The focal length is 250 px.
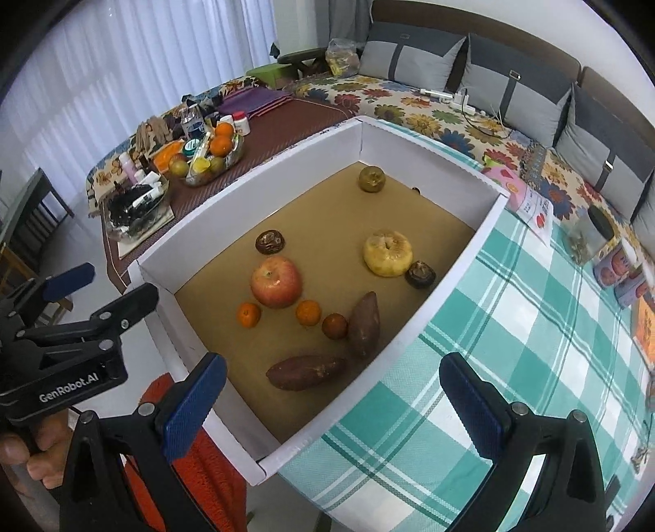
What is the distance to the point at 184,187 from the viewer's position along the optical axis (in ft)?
2.03

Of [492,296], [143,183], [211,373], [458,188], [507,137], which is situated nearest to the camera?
[211,373]

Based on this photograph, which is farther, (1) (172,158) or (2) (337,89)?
(2) (337,89)

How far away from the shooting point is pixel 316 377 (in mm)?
259

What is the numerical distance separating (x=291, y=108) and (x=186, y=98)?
0.56 meters

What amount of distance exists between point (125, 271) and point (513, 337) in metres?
0.85

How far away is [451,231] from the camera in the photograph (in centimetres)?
38.8

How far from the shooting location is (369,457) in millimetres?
239

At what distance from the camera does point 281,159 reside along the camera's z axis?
1.153ft

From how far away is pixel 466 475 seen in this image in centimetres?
21.0

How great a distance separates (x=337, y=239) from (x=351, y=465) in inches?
12.45

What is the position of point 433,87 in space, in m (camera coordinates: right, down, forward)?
(0.521, -0.988, 0.920)

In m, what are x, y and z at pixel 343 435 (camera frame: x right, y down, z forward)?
(0.015, 0.179, 0.254)

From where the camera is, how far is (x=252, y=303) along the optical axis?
31.2cm

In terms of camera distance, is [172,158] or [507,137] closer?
[172,158]

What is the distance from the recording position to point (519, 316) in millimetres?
308

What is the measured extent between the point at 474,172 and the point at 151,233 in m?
0.73

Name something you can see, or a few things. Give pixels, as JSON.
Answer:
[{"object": "white box", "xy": [446, 262]}]
